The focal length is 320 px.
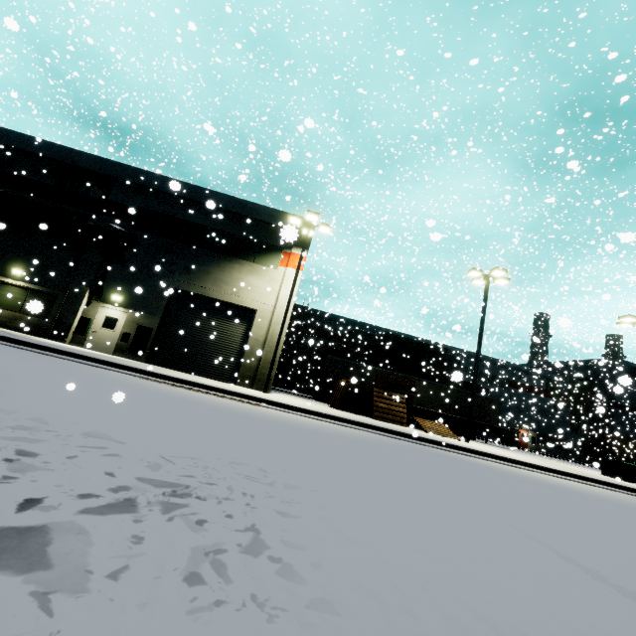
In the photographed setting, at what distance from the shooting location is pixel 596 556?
342 cm

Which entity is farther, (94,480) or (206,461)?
(206,461)

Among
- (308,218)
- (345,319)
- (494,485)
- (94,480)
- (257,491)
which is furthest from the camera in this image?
(345,319)

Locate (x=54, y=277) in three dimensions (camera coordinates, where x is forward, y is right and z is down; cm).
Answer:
(1750, -1452, -221)

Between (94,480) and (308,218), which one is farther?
(308,218)

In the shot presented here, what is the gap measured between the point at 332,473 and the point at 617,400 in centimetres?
5986

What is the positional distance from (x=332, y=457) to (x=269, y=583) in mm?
3731

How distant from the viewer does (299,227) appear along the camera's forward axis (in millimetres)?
19875

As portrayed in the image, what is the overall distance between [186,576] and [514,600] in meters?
2.02

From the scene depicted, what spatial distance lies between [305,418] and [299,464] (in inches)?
268

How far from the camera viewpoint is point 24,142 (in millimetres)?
18406

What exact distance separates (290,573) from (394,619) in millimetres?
556

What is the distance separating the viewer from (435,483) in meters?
5.20

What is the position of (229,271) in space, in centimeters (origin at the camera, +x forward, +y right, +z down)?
(1897, -531, -276)

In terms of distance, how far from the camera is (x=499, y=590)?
2098 mm

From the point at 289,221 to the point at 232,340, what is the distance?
7687 millimetres

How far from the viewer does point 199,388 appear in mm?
11477

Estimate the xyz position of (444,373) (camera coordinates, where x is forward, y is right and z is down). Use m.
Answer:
(30.95, 12.33, 5.37)

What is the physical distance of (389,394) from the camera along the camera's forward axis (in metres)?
18.2

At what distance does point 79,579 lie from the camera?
1318 mm

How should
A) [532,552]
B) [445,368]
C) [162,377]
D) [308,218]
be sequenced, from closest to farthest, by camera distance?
1. [532,552]
2. [162,377]
3. [308,218]
4. [445,368]

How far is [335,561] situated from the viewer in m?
1.95

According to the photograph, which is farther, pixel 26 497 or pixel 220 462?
pixel 220 462
